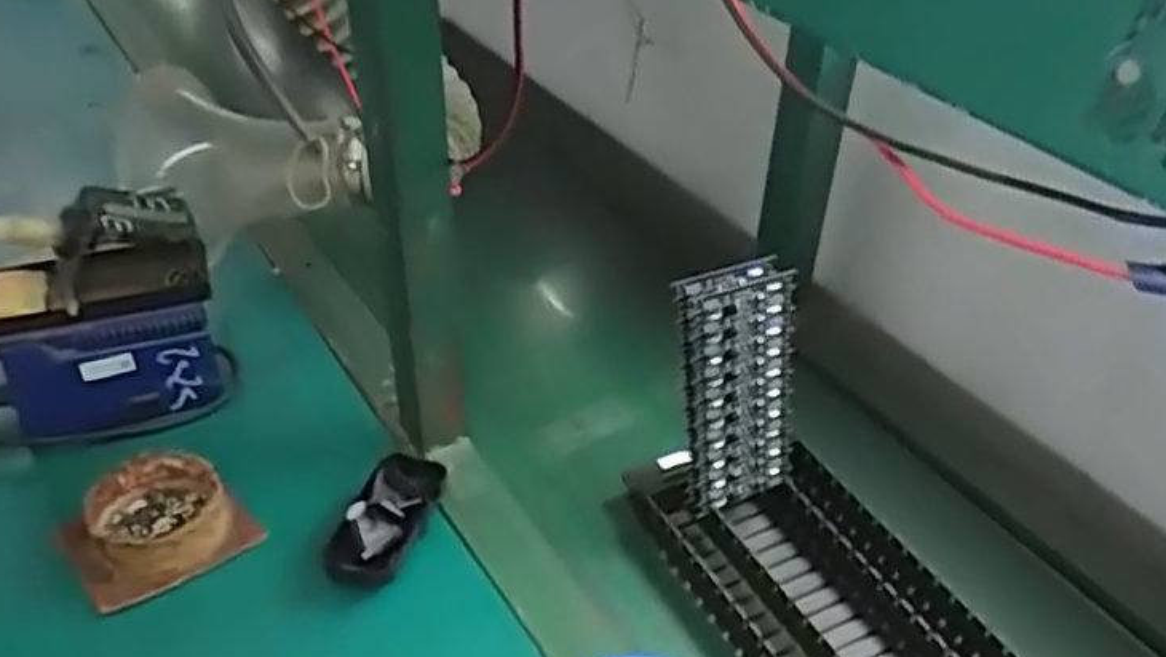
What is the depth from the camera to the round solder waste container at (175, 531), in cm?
67.4
